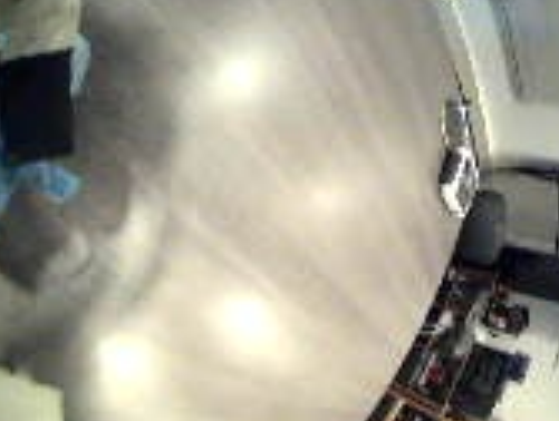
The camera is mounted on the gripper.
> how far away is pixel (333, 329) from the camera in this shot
Approx. 37.4 centimetres
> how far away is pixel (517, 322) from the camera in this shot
Approx. 118.9 centimetres
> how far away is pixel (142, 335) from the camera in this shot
Approx. 22.3 centimetres
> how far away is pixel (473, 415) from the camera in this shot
Approx. 111.6 centimetres
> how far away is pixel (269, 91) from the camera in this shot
Approx. 27.8 centimetres
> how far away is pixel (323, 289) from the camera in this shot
Approx. 35.4 centimetres
